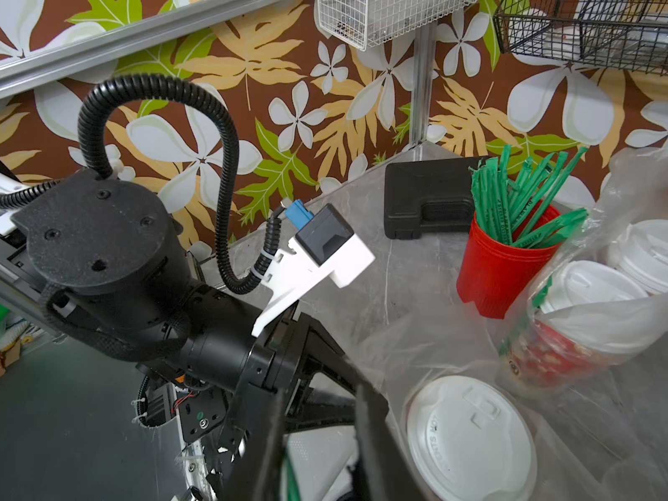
Question: in the picture how much farther away the point at (321, 157) is than the point at (42, 17)
Report lengths in centimetres. Use a full sentence.
Answer: Along the optical axis, the point at (321, 157) is offset behind the point at (42, 17) by 39.6 centimeters.

Question: in the picture how much farther away the white lid seen at (469, 437) is than the point at (48, 271)
Report lengths in centimetres. Use a full sentence.
Answer: Along the optical axis, the white lid seen at (469, 437) is offset behind the point at (48, 271) by 10.9 centimeters.

Question: in the picture how much farther away the point at (436, 242) is than the point at (515, 440)
Report lengths in centimetres. Use a full sentence.
Answer: Along the optical axis, the point at (436, 242) is offset behind the point at (515, 440) by 37.5 centimeters.

Question: in the picture how much farther away the point at (125, 271) is than the point at (266, 428)
Report lengths in centimetres. Use a full sentence.
Answer: Along the optical axis, the point at (125, 271) is offset behind the point at (266, 428) by 4.5 centimeters.

